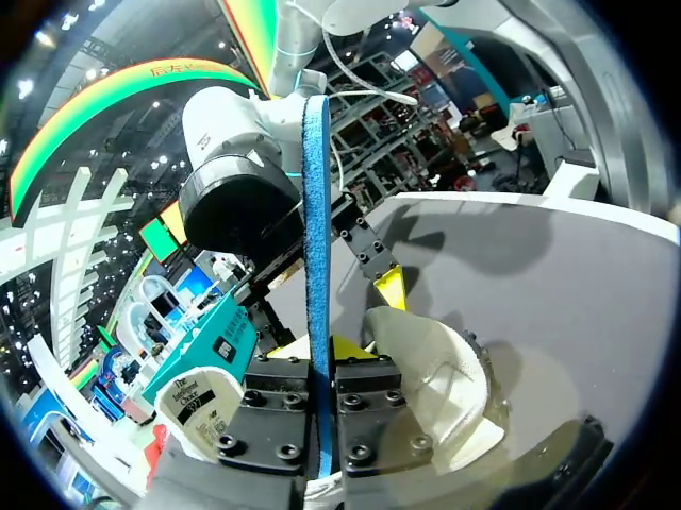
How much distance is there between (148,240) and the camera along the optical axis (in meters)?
5.672

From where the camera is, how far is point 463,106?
3454 millimetres

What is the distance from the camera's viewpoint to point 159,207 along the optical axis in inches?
229.07

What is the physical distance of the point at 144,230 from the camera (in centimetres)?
560.9

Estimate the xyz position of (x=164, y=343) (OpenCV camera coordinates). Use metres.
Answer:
(-4.023, 2.200, 4.009)

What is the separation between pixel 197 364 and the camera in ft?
1.096

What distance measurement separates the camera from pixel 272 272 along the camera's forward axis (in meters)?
0.187

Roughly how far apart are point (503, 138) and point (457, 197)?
5.774 ft

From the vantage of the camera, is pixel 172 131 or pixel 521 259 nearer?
pixel 521 259

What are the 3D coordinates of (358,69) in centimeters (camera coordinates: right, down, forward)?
(28.8, -197.3, 181.8)

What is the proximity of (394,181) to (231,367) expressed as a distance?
7.456 ft

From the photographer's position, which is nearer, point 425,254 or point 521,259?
point 521,259

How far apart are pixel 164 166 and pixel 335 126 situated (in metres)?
6.069

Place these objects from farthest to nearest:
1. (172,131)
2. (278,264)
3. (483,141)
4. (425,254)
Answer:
(172,131) > (483,141) > (425,254) > (278,264)

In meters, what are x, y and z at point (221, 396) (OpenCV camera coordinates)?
(-0.071, 0.093, 0.111)

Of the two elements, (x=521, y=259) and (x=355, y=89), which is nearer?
(x=521, y=259)

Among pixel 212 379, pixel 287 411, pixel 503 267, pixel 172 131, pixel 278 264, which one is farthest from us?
pixel 172 131

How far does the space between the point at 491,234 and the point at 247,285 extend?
31.8cm

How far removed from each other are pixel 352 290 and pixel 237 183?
363 mm

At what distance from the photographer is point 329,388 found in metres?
0.083

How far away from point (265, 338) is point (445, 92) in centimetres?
564.8

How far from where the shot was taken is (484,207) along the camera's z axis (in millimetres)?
328

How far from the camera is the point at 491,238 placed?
10.22 inches
